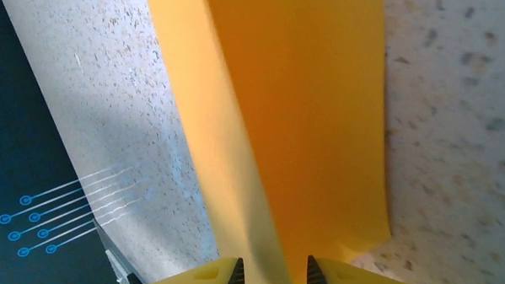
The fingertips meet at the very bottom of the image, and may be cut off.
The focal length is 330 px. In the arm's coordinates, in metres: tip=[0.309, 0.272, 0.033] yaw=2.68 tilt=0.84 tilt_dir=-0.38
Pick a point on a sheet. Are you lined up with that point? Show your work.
Sheet: at (295, 97)
Spot straight below the gripper: (278, 271)
Gap right in the picture ≈ -0.002 m
Gap up in the picture ≈ 0.051 m
Picture right, in the arm's axes = (cos(yaw), sin(yaw)) = (cos(2.68), sin(2.68)) = (-0.895, 0.445)
Picture up, in the arm's axes = (-sin(yaw), cos(yaw)) = (-0.445, -0.895)
Move = gap right * picture right + gap up * picture up = -0.002 * (-0.895, 0.445) + 0.051 * (-0.445, -0.895) = (-0.021, -0.047) m
Target = tip + move = (0.309, 0.272) + (-0.021, -0.047) = (0.288, 0.225) m
Length of the move = sqrt((-0.021)^2 + (-0.047)^2) = 0.051 m
Lined up (within 0.02 m)? 0.051 >= 0.02, so no
